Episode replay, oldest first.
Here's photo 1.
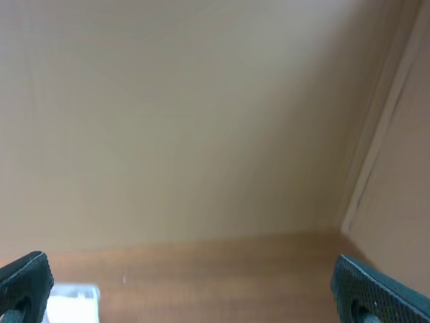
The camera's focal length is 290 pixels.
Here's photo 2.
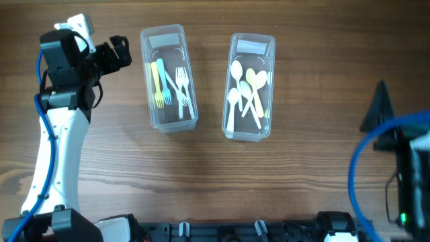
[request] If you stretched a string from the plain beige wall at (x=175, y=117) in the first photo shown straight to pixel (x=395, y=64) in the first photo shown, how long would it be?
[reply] 493 millimetres
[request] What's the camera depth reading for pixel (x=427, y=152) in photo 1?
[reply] 615 millimetres
